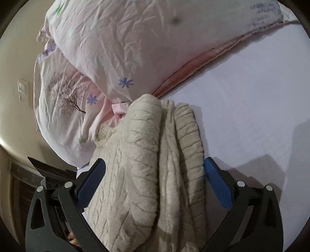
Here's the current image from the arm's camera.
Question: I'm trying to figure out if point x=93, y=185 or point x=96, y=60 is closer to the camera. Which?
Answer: Point x=93, y=185.

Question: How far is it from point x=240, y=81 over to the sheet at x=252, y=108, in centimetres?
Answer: 4.0 cm.

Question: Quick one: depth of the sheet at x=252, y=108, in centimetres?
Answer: 8.9 cm.

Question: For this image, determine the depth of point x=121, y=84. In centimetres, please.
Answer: 18.0 cm.

